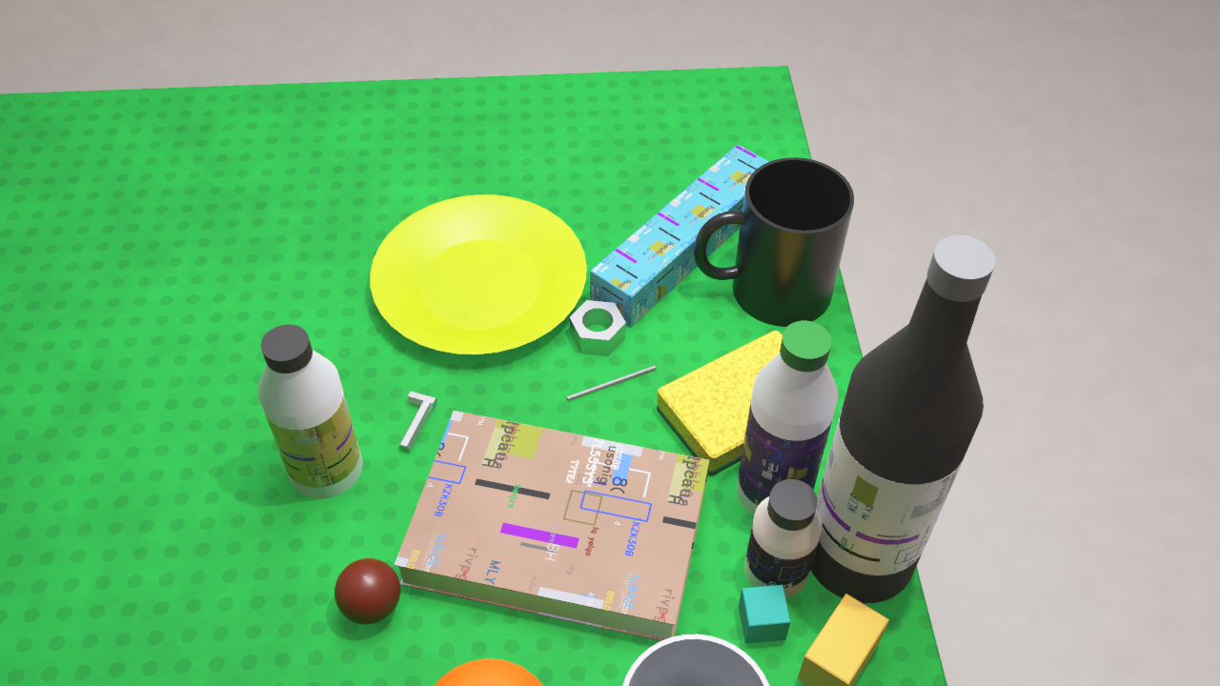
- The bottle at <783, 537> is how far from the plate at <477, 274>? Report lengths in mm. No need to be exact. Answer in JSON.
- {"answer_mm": 365}
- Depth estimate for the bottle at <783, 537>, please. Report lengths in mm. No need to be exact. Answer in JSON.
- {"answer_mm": 744}
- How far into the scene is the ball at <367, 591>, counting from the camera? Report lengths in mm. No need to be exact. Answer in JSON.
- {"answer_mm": 753}
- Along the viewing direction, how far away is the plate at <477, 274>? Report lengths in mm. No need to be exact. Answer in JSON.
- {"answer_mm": 974}
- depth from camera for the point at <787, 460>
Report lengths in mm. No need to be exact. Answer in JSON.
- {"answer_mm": 772}
